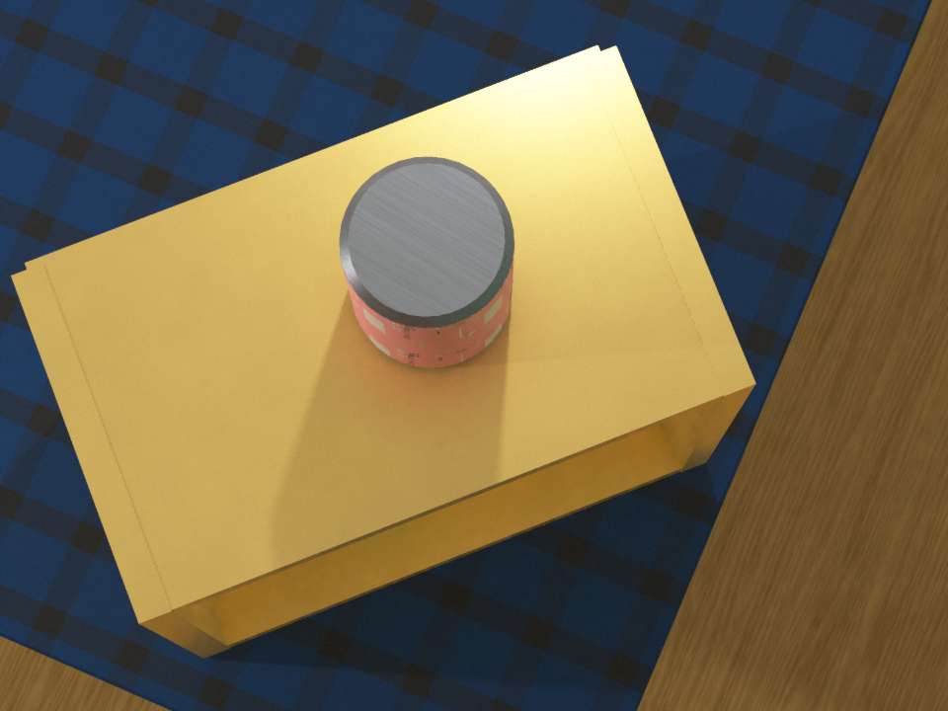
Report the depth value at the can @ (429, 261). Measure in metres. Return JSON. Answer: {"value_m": 1.10}
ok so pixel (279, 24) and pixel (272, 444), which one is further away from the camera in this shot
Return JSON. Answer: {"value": "pixel (279, 24)"}
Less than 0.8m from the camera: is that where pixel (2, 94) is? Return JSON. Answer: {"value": false}
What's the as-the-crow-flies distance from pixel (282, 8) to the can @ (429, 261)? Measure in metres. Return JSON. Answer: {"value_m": 0.46}
